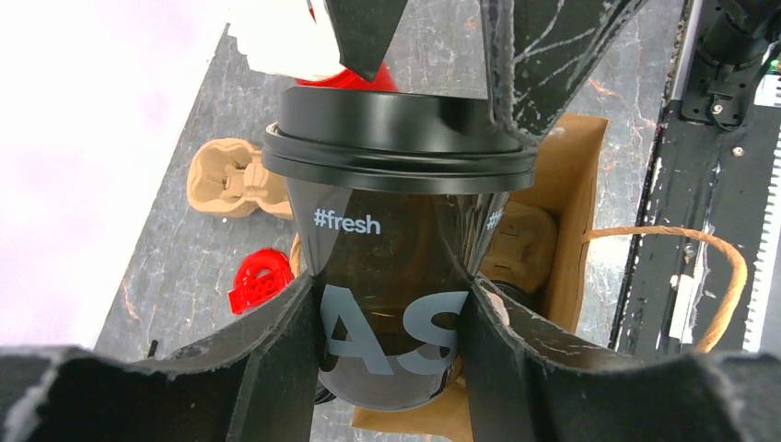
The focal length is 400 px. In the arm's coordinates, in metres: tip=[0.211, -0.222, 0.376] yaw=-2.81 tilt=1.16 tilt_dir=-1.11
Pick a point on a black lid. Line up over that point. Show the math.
Black lid: at (354, 138)
Going straight down, the gripper lands at: (391, 271)
Offset right in the image: about 0.011 m (measured parallel to the ground, though from here the point appears left of the landing spot)
Offset up in the image: about 0.022 m
Image right, in the arm's axes = (cos(yaw), sin(yaw)) = (cos(-2.81), sin(-2.81)) = (-0.946, -0.326)
Image up, in the arm's axes = (-sin(yaw), cos(yaw)) = (0.326, -0.946)
Move = offset right * image right + offset up * image up = 0.011 * (-0.946, -0.326) + 0.022 * (0.326, -0.946) = (-0.003, -0.024) m
Target = tip + move = (0.211, -0.222) + (-0.003, -0.024) = (0.208, -0.246) m
Distance to move = sqrt((-0.003)^2 + (-0.024)^2) = 0.024 m
Lined up to begin with (within 0.02 m)? 0.024 >= 0.02, so no
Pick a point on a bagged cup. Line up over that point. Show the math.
Bagged cup: at (400, 168)
Going straight down, the gripper lands at: (391, 271)
Offset right in the image: about 0.022 m
Offset up in the image: about 0.014 m
Image right, in the arm's axes = (cos(yaw), sin(yaw)) = (cos(-2.81), sin(-2.81)) = (-0.946, -0.326)
Image up, in the arm's axes = (-sin(yaw), cos(yaw)) = (0.326, -0.946)
Move = offset right * image right + offset up * image up = 0.022 * (-0.946, -0.326) + 0.014 * (0.326, -0.946) = (-0.016, -0.020) m
Target = tip + move = (0.211, -0.222) + (-0.016, -0.020) = (0.195, -0.242) m
Distance to move = sqrt((-0.016)^2 + (-0.020)^2) = 0.026 m
Lined up to begin with (within 0.02 m)? 0.026 >= 0.02, so no
